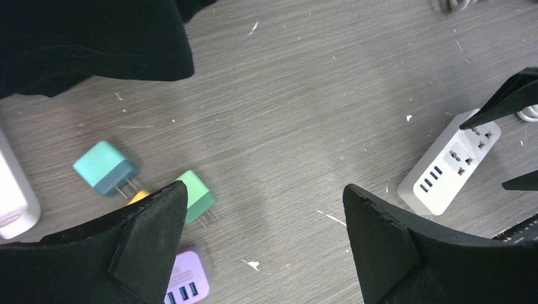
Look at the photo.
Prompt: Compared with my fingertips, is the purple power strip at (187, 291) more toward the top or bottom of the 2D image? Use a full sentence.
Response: The purple power strip at (187, 291) is nearer the bottom of the 2D image than the fingertips.

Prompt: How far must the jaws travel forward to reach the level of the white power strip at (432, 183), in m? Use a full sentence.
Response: Counting only the direction the gripper points, the white power strip at (432, 183) is ahead of the jaw tips by 0.100 m.

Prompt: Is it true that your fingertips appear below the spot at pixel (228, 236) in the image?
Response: No.

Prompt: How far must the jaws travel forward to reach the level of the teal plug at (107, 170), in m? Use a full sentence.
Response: Counting only the direction the gripper points, the teal plug at (107, 170) is ahead of the jaw tips by 0.079 m.

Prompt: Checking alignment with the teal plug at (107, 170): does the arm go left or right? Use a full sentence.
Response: The lateral correction needed for the teal plug at (107, 170) is to the left.

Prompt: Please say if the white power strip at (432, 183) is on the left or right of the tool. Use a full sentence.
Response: To line up with the white power strip at (432, 183), the gripper must shift right.

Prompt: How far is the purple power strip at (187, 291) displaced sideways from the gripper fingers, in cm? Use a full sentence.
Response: The left/right displacement of the purple power strip at (187, 291) relative to the tool tip is 7.6 cm left.

